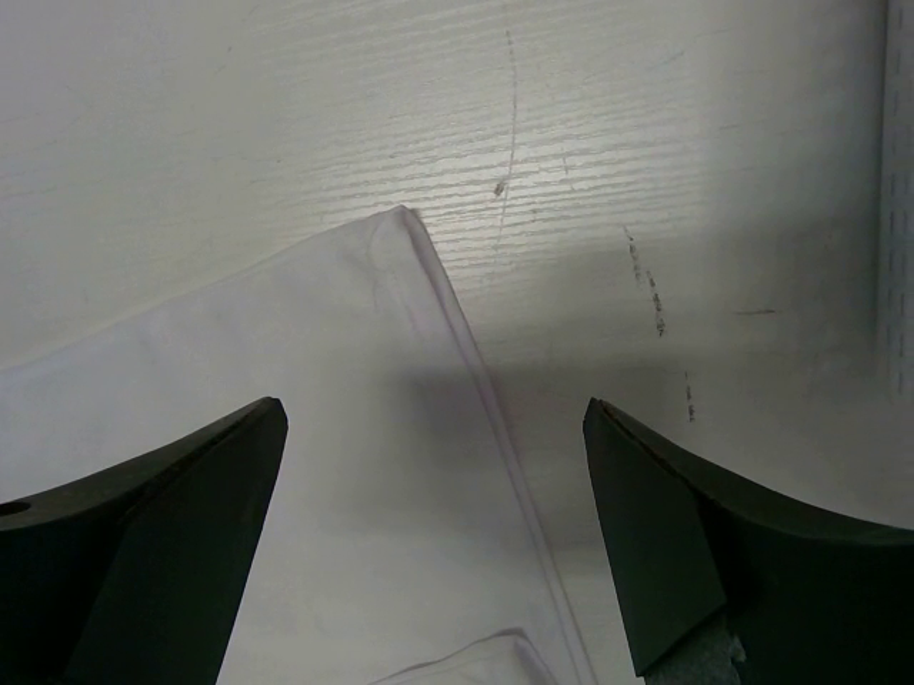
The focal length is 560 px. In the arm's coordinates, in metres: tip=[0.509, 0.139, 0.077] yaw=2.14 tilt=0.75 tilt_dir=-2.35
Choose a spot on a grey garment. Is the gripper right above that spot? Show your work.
Grey garment: pixel (709, 652)
Going straight down, the gripper lands at: (474, 371)
Gap right in the image: about 0.057 m
Gap up in the image: about -0.014 m
Image right, in the arm's axes = (cos(yaw), sin(yaw)) = (cos(2.14), sin(2.14)) = (-0.539, 0.842)
Image up, in the arm's axes = (-sin(yaw), cos(yaw)) = (-0.842, -0.539)
Move = gap right * image right + gap up * image up = 0.057 * (-0.539, 0.842) + (-0.014) * (-0.842, -0.539) = (-0.019, 0.056) m
New position = tip + move = (0.509, 0.139) + (-0.019, 0.056) = (0.490, 0.195) m
Distance to move = sqrt((-0.019)^2 + 0.056^2) = 0.059 m
Lined up (within 0.02 m)? 0.059 >= 0.02, so no
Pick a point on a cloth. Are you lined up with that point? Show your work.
Cloth: pixel (402, 552)
Going straight down, the gripper lands at: (474, 371)
Gap right in the image: about -0.029 m
Gap up in the image: about -0.077 m
Image right, in the arm's axes = (cos(yaw), sin(yaw)) = (cos(2.14), sin(2.14)) = (-0.539, 0.842)
Image up, in the arm's axes = (-sin(yaw), cos(yaw)) = (-0.842, -0.539)
Move = gap right * image right + gap up * image up = -0.029 * (-0.539, 0.842) + (-0.077) * (-0.842, -0.539) = (0.080, 0.017) m
New position = tip + move = (0.509, 0.139) + (0.080, 0.017) = (0.589, 0.156) m
Distance to move = sqrt(0.080^2 + 0.017^2) = 0.082 m
Lined up (within 0.02 m)? 0.082 >= 0.02, so no
